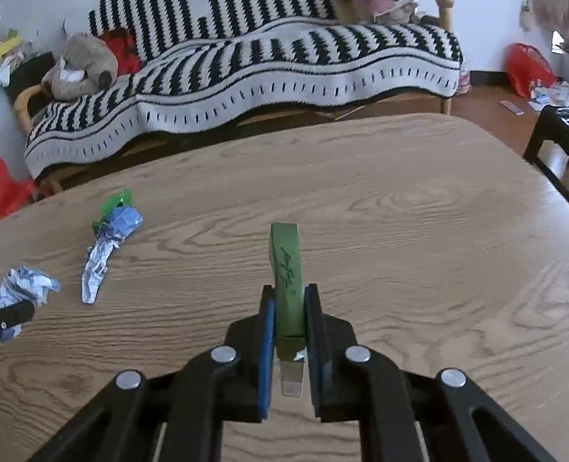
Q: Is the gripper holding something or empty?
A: Holding something
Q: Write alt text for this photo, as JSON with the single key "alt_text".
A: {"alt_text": "Black gripper holding a green object above a wooden table, with crumpled shiny wrappers to the left and a seat with a black-and-white cover behind."}
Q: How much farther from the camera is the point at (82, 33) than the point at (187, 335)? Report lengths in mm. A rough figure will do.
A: 702 mm
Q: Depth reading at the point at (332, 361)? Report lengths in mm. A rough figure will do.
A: 75 mm
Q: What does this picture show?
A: A black gripper holds a green object over a wooden table with crumpled shiny wrappers on it, and behind the table is a seat draped with a black-and-white patterned cover.
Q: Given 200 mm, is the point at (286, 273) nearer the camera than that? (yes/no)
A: yes
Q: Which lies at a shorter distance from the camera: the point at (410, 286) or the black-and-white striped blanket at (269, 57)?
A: the point at (410, 286)
